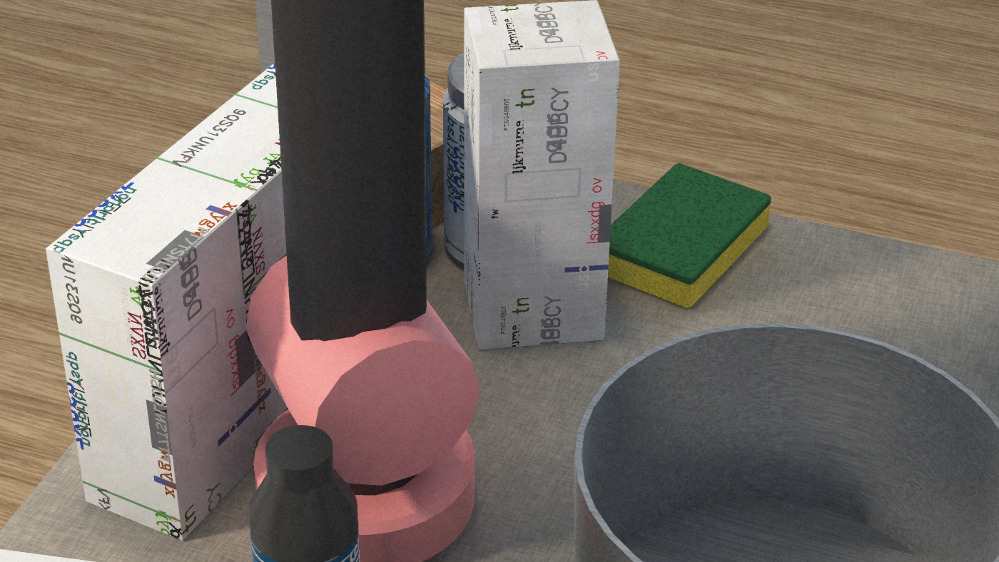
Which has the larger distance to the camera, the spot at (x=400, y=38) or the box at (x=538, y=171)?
The box at (x=538, y=171)

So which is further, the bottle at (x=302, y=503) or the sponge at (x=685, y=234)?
The sponge

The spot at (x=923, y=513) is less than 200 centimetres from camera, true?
Yep

